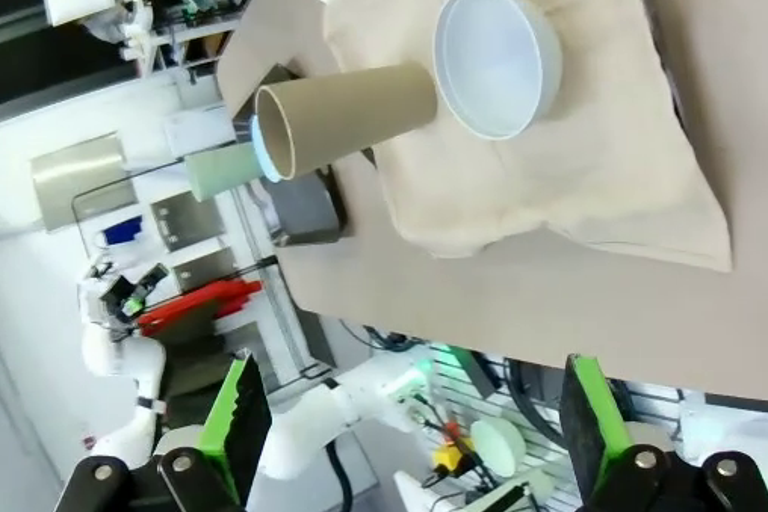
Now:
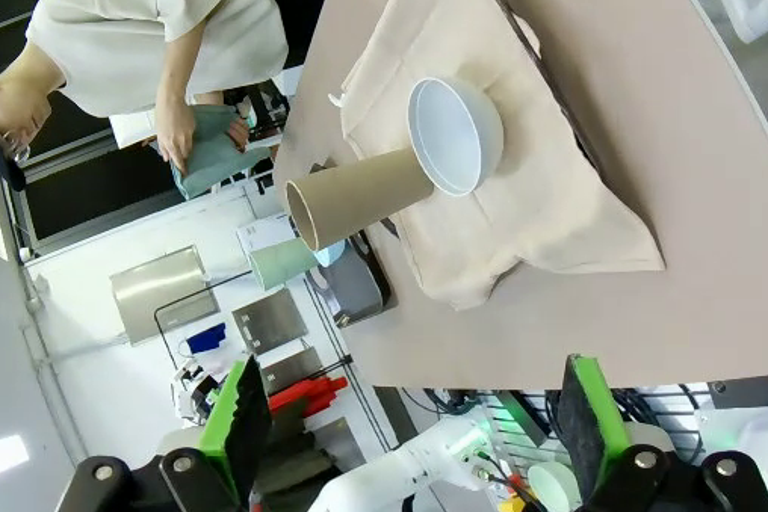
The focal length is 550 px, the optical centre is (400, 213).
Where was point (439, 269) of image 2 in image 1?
[423, 210]
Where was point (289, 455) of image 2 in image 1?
[199, 357]
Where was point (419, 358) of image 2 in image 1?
[371, 296]
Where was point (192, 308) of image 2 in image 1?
[110, 198]
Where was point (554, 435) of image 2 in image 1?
[505, 391]
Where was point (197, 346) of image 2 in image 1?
[112, 238]
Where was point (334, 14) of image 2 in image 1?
out of view
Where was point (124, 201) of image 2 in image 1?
[51, 81]
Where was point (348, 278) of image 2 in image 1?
[297, 195]
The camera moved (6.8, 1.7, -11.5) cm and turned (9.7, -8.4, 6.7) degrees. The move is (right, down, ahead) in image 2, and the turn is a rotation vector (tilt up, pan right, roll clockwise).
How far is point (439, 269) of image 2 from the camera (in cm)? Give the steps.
In image 1: (423, 210)
Lens distortion: small
Corrected for the turn = (423, 210) rotated by (-9.7, 8.4, -6.7) degrees = (511, 297)
Parallax in x = 511 - 439 = 72 px
Pixels from centre = 511 - 400 = 111 px
Depth = (focal length * move right - pixels from centre * move ahead) / parallax = (550 * 6.8 - 111 * (-11.5)) / 72 = (3740 - (-1276.5)) / 72 = 5016.5 / 72 = 69.7 cm
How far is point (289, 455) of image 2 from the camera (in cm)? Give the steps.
In image 1: (199, 357)
Lens distortion: too large to triangulate
Estimated depth ≈ 424.1 cm
